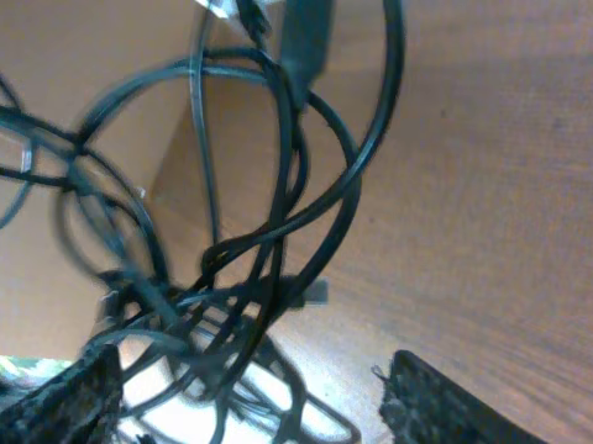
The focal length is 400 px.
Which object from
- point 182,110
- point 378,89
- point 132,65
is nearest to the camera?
point 378,89

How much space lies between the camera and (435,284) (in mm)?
364

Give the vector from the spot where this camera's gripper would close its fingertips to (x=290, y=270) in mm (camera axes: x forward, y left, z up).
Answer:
(393, -2, -24)

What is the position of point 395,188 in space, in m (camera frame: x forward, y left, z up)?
(0.424, -0.101, 0.035)

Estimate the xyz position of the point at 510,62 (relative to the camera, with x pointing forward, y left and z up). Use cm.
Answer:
(38.1, -19.4, 14.6)

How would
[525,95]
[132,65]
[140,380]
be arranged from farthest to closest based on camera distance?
[132,65]
[140,380]
[525,95]

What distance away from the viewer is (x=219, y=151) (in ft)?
2.29

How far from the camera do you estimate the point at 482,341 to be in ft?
1.07

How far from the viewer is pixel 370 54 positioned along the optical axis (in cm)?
51.0

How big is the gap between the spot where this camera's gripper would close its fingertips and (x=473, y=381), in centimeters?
28.2

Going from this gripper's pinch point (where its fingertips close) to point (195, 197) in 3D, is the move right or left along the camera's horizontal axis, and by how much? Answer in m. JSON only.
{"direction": "left", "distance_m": 0.172}

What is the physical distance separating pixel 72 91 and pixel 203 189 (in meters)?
0.32

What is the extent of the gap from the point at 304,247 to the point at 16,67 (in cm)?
60.1

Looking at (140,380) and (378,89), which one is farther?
(140,380)

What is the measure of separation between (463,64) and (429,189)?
5.22 inches

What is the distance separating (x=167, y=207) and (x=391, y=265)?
51.4cm

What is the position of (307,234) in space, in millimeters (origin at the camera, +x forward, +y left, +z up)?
(489, -11, -16)

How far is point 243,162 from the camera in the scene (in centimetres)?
63.4

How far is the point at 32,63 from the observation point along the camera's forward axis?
662mm

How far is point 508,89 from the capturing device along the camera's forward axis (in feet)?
1.23

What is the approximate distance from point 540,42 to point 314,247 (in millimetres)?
288

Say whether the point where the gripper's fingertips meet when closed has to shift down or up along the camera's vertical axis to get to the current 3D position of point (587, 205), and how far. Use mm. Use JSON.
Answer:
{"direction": "up", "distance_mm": 47}

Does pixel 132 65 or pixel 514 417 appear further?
pixel 132 65

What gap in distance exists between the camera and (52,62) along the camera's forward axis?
26.82 inches

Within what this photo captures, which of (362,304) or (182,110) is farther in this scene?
(182,110)

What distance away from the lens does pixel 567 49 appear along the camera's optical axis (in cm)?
35.1

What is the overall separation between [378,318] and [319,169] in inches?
8.02
